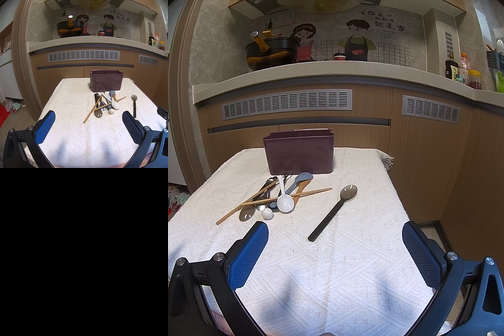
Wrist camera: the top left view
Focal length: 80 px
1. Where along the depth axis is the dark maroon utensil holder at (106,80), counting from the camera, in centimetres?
It's about 41.0 centimetres away.
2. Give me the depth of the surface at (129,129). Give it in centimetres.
Its depth is about 7.3 centimetres.
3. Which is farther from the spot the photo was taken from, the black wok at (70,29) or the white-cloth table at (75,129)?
The black wok is the farther one.
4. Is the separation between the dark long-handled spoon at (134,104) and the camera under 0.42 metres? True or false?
true
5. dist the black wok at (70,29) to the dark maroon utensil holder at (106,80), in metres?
Roughly 0.617 metres in a straight line.
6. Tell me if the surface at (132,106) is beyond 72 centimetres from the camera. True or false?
false
